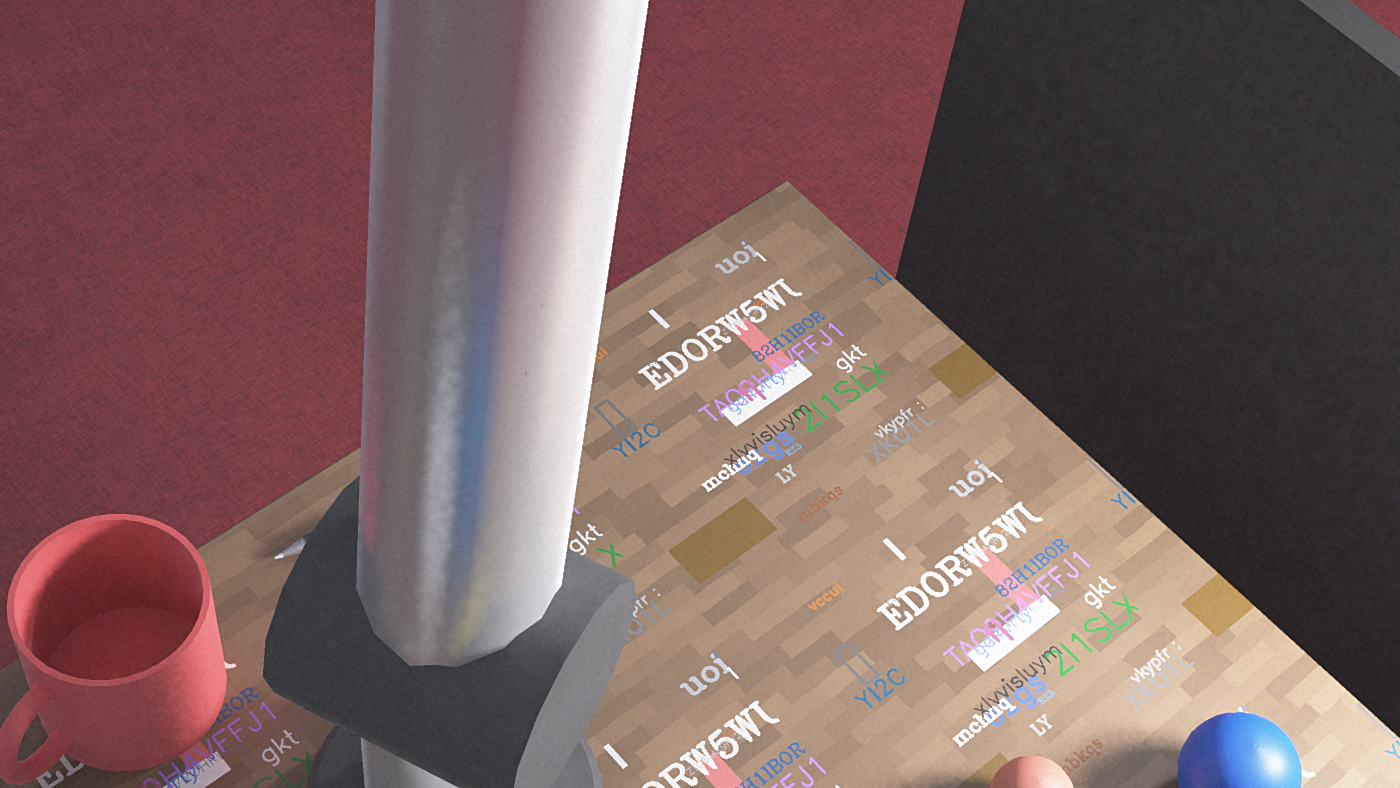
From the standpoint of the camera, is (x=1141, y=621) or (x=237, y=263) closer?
(x=1141, y=621)

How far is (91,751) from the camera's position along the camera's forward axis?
102.0 cm

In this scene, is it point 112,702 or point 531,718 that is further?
point 112,702

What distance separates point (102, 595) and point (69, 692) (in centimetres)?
9.5

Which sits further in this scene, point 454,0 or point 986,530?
point 986,530

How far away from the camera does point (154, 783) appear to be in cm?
103.2

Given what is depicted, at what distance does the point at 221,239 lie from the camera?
2045mm

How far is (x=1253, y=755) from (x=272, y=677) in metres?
0.448

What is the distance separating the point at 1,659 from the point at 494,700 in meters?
1.074

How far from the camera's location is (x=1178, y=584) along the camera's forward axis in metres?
1.140

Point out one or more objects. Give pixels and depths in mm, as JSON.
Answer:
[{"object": "mug", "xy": [109, 629], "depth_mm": 1070}]

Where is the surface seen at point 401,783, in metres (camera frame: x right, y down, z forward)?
(-0.121, 0.158, 0.914)

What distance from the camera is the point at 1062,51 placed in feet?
4.123

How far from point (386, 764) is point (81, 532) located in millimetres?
203

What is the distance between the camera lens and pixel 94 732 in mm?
1003

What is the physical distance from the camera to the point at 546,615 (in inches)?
32.92

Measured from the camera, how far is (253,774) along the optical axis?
103.8 centimetres

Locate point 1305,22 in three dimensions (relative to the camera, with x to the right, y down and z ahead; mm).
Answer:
(296, -182, 1103)
